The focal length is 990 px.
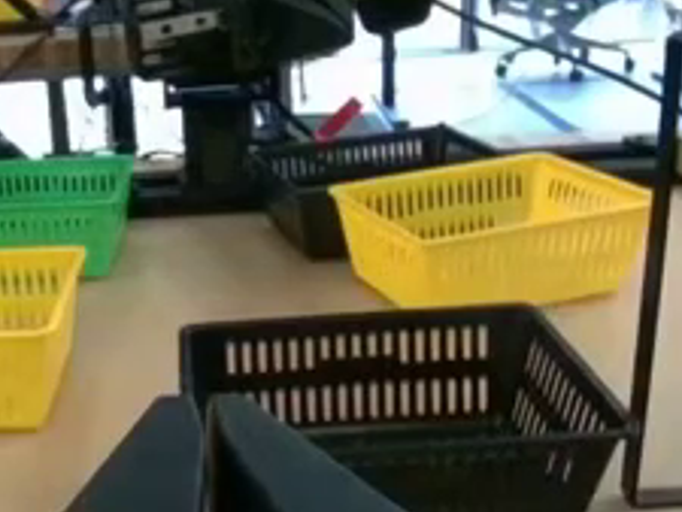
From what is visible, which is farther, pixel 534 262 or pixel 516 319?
pixel 534 262

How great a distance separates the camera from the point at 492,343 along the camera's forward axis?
45.9 cm

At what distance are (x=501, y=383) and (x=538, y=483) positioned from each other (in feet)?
0.293

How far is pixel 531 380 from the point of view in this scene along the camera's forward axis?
1.469 feet

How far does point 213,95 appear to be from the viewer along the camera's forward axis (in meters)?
0.729

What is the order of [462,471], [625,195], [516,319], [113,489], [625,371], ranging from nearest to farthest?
1. [113,489]
2. [462,471]
3. [516,319]
4. [625,371]
5. [625,195]

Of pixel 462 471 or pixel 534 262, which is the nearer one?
pixel 462 471

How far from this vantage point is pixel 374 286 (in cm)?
60.8

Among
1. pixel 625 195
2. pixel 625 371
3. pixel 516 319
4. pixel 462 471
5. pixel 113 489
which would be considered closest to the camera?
pixel 113 489

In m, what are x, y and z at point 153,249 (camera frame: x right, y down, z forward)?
(-0.134, -0.004, 0.688)

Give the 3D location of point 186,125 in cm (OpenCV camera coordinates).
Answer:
(-11.7, -9.8, 73.5)

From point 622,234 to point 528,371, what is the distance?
0.167 metres

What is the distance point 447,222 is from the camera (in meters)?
0.653

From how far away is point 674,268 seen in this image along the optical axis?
0.642m

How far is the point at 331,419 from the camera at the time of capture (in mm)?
456

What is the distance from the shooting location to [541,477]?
37.6cm

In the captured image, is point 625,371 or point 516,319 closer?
point 516,319

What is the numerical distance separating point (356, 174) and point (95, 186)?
191 millimetres

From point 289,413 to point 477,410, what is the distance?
8.5 centimetres

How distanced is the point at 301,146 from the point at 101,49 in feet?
3.071

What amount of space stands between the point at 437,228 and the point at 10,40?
116.3 cm

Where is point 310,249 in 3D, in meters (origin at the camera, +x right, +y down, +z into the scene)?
(-0.022, -0.004, 0.652)

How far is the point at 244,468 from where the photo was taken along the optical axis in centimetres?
8.6
